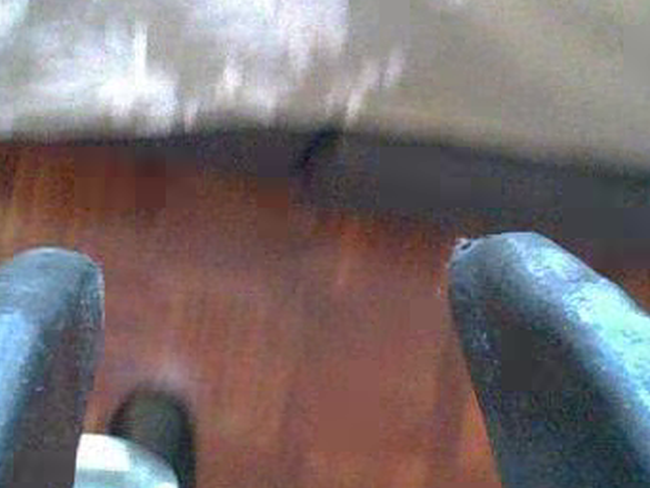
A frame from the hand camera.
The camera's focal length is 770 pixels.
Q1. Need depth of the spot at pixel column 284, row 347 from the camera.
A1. That's 678 mm.

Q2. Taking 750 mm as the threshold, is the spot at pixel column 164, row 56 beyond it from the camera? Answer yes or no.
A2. no

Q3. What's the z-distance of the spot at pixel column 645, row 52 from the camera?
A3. I'd estimate 318 mm.

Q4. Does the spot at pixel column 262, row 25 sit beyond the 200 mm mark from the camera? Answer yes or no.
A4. yes

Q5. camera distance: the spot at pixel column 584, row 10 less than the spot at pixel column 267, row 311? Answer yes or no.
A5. yes

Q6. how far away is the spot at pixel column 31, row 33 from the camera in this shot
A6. 329 mm from the camera.

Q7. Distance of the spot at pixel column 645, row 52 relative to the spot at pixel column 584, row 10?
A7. Straight line: 38 mm.

